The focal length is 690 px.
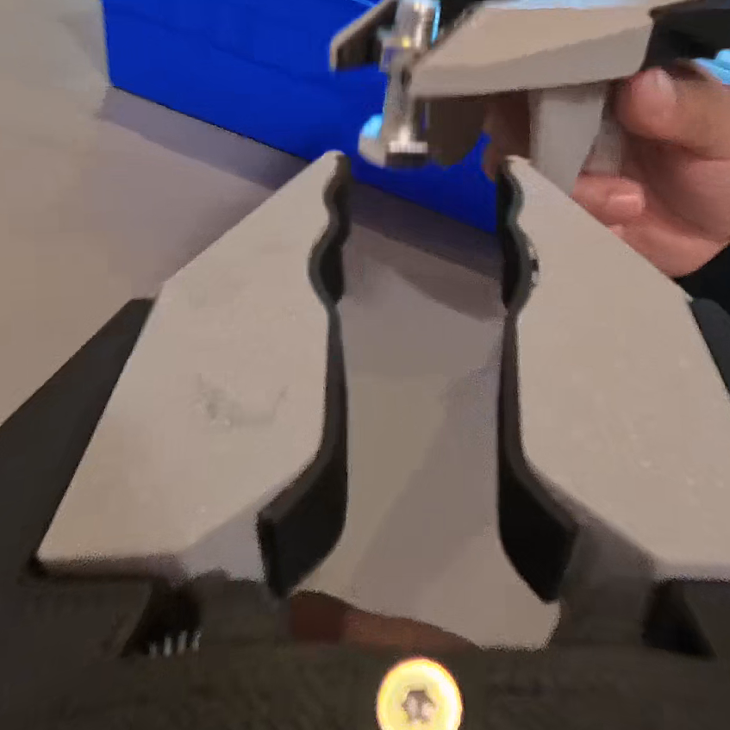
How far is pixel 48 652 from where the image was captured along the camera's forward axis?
65mm

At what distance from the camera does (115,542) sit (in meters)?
0.072

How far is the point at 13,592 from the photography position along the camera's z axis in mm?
69

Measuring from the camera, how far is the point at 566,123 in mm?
170

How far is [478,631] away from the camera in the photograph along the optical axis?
22.4cm

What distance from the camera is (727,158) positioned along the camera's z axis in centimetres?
22.9

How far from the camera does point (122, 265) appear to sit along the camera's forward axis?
11.60 inches

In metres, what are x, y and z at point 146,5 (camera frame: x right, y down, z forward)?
(-0.111, -0.189, 0.339)

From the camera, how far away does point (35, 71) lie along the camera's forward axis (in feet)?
1.260

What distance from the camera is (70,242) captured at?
29.7 cm
